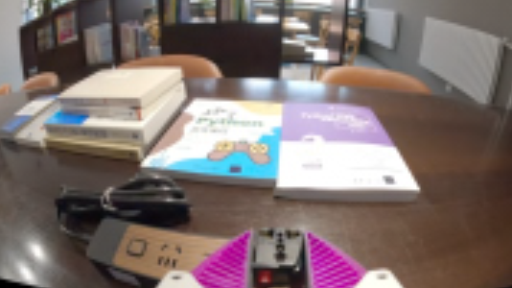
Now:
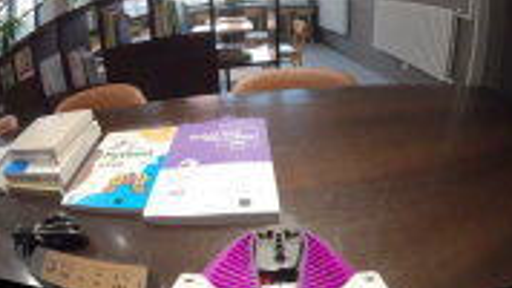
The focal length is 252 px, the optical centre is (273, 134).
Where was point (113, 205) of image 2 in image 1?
[227, 174]
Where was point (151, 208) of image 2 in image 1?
[284, 179]
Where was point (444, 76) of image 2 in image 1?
[487, 100]
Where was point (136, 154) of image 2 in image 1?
[241, 122]
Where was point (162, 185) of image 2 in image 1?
[291, 157]
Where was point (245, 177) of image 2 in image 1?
[379, 157]
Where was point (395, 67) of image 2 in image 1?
[439, 87]
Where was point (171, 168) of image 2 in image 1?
[293, 141]
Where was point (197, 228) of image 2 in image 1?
[340, 205]
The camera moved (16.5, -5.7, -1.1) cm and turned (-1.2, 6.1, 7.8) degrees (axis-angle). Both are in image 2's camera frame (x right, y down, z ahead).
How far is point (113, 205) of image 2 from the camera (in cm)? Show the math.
Match in image 1: (227, 174)
Lens distortion: too large to triangulate
Depth ≈ 32.3 cm
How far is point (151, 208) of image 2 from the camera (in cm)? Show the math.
Match in image 1: (284, 179)
Lens distortion: too large to triangulate
Depth ≈ 32.0 cm
